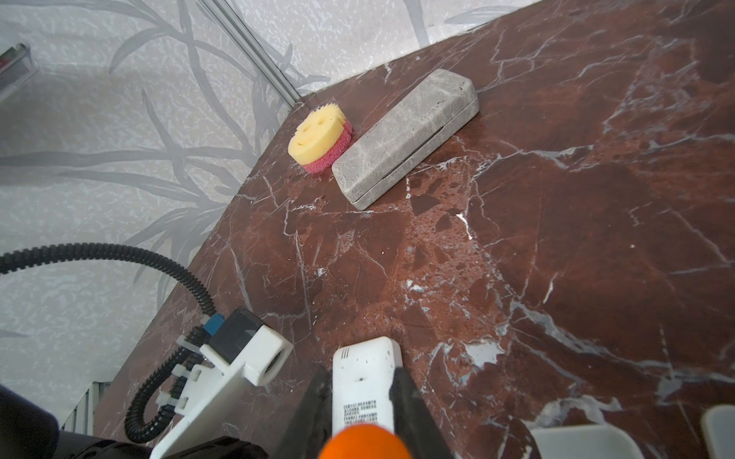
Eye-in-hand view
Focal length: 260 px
Of the point at 223,87 and the sponge at 316,135, the lower depth value goes to the sponge at 316,135.
Looking at the point at 84,71 and the point at 438,369, what sits nearer the lens is the point at 438,369.
The z-distance from the camera to the point at 521,213 is one hundred ninety millimetres.
Comparing the point at 126,376 and the point at 273,36, the smaller distance from the camera belongs to the point at 126,376.
The camera's distance to the point at 236,52 comes out to six hundred seven millimetres.
The vector from the sponge at 316,135 to the point at 438,369 has a length of three hundred nineteen millimetres.
